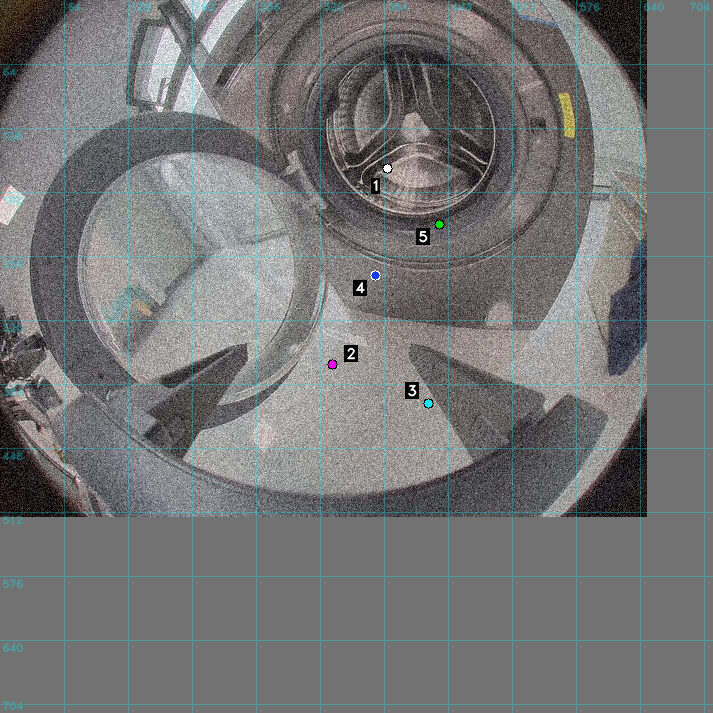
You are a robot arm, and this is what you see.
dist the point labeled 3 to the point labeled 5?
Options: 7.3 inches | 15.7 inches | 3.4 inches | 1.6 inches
15.7 inches
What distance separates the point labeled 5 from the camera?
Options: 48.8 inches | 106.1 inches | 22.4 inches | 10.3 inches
10.3 inches
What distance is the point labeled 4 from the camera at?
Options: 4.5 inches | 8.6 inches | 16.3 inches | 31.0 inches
16.3 inches
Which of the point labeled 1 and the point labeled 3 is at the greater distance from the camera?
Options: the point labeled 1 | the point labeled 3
the point labeled 1
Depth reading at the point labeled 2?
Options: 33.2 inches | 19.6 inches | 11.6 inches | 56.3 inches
19.6 inches
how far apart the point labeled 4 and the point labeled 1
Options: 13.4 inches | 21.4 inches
13.4 inches
